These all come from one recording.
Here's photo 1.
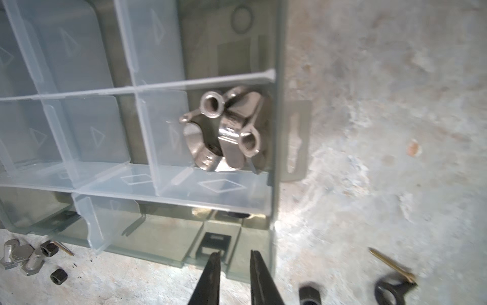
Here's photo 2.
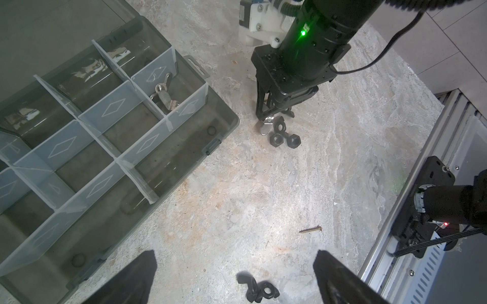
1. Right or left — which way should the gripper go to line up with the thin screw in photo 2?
right
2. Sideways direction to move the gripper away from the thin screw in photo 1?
right
